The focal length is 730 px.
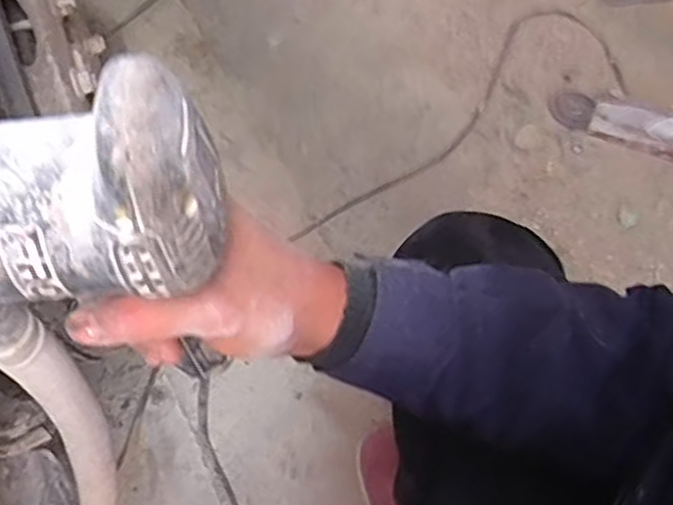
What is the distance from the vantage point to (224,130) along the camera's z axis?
136.4 cm

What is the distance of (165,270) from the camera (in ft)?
0.926

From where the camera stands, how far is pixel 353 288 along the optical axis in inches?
15.09

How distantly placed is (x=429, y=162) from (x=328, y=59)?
304 millimetres

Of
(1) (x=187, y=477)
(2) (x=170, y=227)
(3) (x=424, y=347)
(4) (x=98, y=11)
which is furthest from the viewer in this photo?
(4) (x=98, y=11)

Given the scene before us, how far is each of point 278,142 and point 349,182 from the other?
15.1cm

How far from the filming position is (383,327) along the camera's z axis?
38.4 centimetres

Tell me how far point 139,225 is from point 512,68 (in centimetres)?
132.7

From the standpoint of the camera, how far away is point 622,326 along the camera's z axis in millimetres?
428

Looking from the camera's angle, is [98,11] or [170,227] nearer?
[170,227]

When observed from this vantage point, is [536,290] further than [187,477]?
No

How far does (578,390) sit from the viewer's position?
0.409 metres

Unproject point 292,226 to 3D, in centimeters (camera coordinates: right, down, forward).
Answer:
(-7.5, -4.4, 124.6)

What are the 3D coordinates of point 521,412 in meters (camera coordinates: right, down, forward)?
(0.106, 0.092, 0.421)

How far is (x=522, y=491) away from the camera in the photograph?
0.498 meters

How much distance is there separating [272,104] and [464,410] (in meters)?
1.032

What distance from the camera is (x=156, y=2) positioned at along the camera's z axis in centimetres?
156.4

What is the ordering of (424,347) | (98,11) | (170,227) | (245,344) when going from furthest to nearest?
(98,11) → (424,347) → (245,344) → (170,227)

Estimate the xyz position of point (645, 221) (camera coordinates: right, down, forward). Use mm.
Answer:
(537, -54, 1290)

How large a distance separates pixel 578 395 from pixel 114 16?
140.1 cm

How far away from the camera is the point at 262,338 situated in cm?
34.6

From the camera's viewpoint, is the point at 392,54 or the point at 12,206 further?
the point at 392,54

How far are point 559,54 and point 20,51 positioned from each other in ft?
3.612
